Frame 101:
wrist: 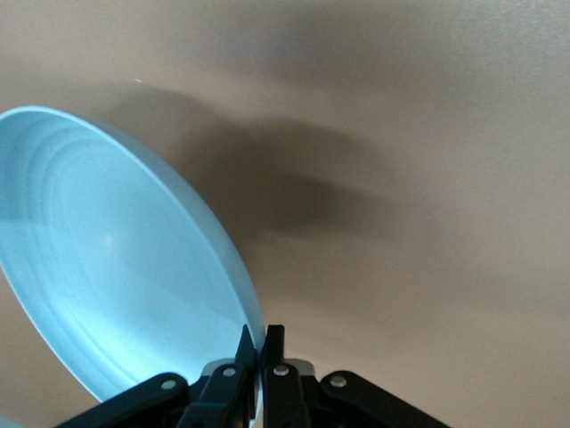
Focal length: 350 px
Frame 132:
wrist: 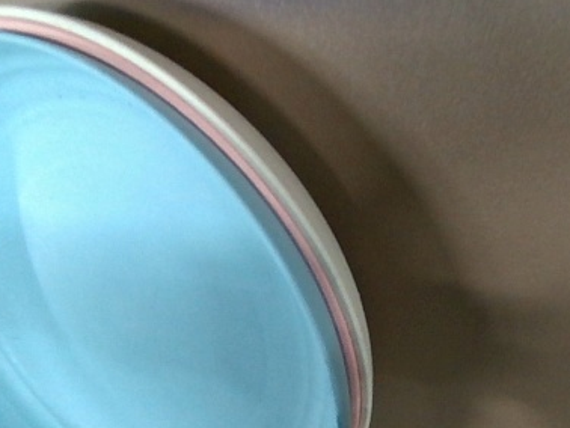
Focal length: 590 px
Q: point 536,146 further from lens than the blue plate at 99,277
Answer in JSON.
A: {"result": false}
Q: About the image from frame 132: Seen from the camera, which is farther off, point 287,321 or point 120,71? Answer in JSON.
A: {"result": "point 287,321"}
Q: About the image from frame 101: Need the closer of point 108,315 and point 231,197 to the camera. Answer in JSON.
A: {"result": "point 108,315"}
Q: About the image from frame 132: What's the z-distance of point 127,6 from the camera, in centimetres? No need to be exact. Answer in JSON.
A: {"result_cm": 18}
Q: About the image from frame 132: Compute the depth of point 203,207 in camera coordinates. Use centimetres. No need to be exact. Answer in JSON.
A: {"result_cm": 18}
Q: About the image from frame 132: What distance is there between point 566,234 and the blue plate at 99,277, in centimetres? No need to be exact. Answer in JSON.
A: {"result_cm": 17}
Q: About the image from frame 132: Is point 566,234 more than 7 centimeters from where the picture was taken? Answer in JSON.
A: {"result": true}
